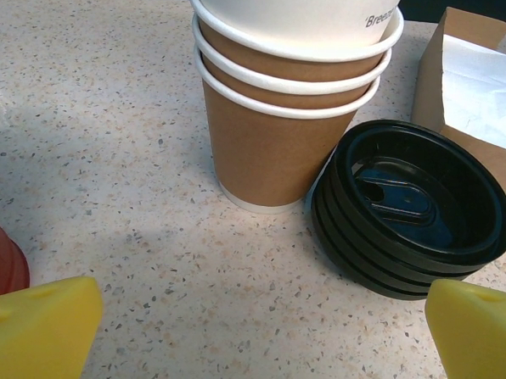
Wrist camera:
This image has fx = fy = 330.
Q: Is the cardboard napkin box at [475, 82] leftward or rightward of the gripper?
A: right
